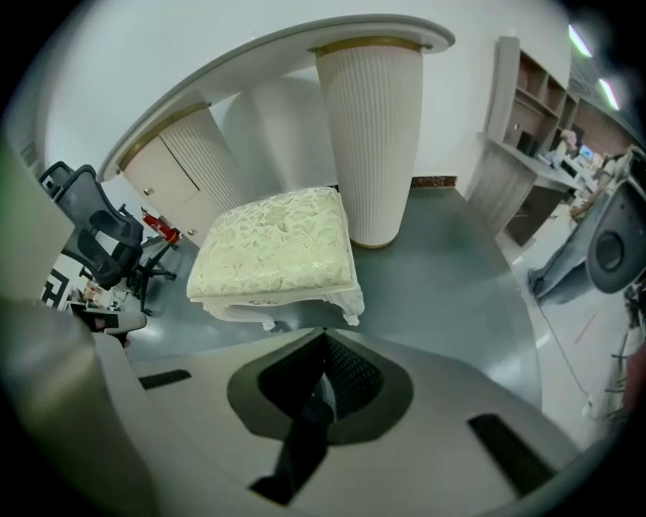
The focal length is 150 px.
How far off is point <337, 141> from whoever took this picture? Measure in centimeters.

~39.2 centimeters

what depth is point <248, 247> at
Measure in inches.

~10.0 inches

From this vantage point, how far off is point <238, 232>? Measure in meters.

~0.284 meters

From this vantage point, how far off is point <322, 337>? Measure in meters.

~0.098 meters

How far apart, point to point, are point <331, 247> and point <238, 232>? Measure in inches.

~7.7 inches

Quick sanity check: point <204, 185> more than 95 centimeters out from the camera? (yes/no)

No

